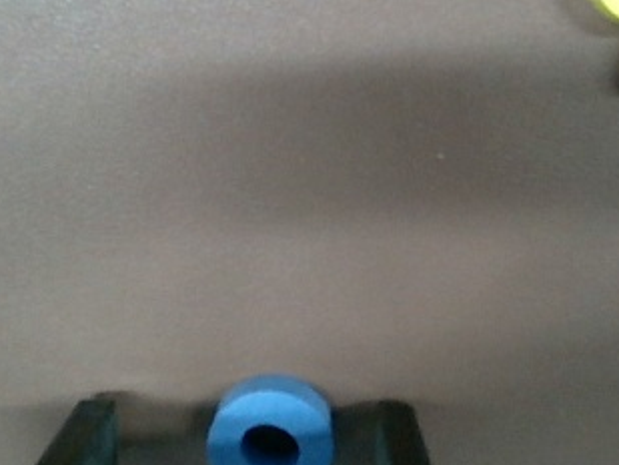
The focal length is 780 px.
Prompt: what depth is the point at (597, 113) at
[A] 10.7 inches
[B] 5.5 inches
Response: B

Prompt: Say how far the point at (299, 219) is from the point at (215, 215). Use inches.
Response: 0.6 inches

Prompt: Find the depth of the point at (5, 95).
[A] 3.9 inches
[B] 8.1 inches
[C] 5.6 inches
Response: C

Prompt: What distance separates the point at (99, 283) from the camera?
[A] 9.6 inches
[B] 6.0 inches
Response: B

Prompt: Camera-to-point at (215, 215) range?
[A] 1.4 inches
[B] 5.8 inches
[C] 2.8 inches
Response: B

